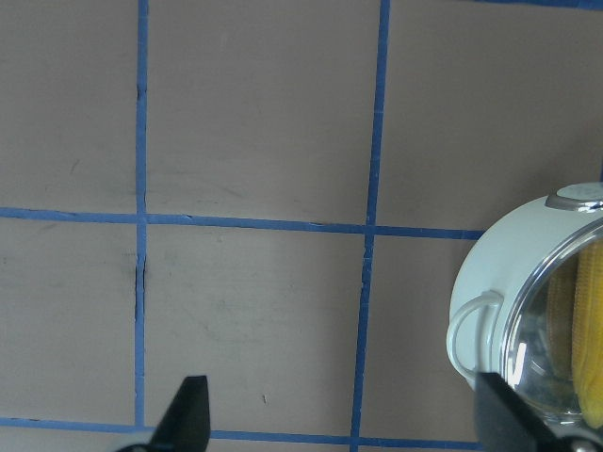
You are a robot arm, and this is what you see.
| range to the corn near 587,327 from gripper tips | 33.9 centimetres. |
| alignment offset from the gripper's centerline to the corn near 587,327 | 24.4 centimetres to the right and 5.7 centimetres down. |
